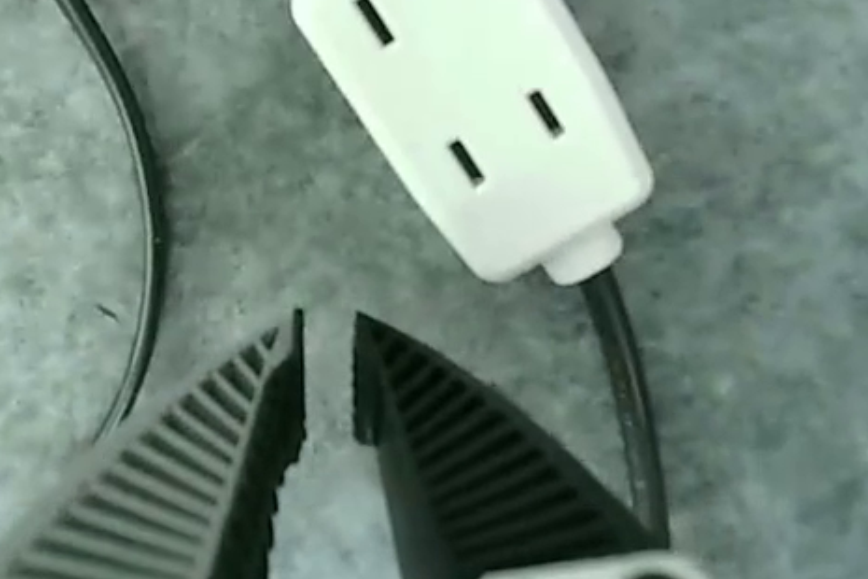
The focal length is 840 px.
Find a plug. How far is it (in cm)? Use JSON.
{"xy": [435, 21], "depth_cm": 10.4}
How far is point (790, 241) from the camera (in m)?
0.128
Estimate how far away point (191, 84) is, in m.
0.132
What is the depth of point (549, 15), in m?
0.104
